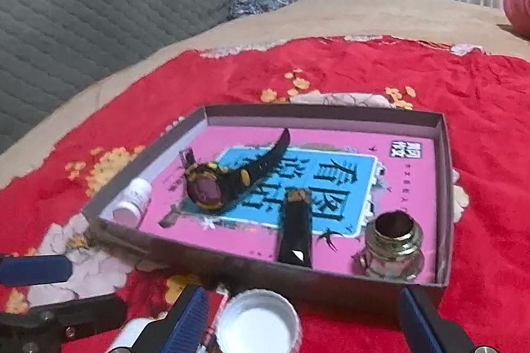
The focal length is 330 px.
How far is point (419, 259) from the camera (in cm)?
20.0
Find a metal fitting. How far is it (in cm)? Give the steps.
Pixel: (392, 245)
Edge pixels: (364, 243), (421, 248)
Size in the image = √((421 - 364)² + (248 - 243)²) = 57 px
Actual size ≈ 3.5 cm
Distance from the camera = focal length · actual size / size in the image = 330 · 3.5 / 57 = 20.3 cm
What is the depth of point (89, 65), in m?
0.710
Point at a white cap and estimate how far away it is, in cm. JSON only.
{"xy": [258, 335], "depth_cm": 18.7}
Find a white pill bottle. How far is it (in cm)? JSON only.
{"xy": [133, 201], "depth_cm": 26.4}
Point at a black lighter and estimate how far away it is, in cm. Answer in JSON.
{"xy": [295, 235], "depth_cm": 21.6}
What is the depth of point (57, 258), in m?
0.169
